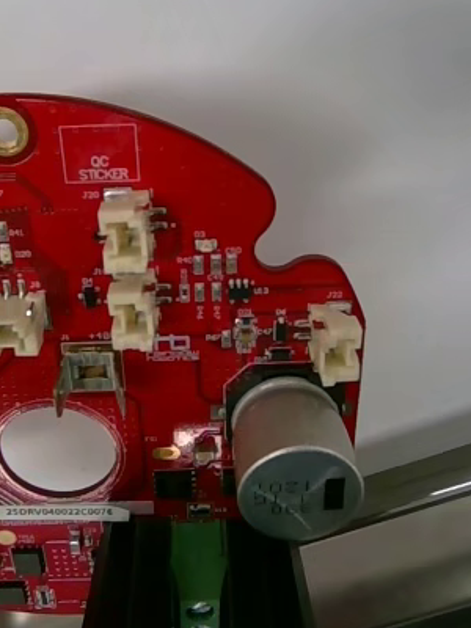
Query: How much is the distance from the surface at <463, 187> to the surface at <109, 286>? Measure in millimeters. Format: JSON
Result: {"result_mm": 75}
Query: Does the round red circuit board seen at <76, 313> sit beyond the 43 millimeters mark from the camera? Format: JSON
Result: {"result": true}
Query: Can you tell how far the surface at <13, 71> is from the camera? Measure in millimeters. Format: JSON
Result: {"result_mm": 100}
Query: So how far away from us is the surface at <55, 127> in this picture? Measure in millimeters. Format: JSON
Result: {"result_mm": 79}
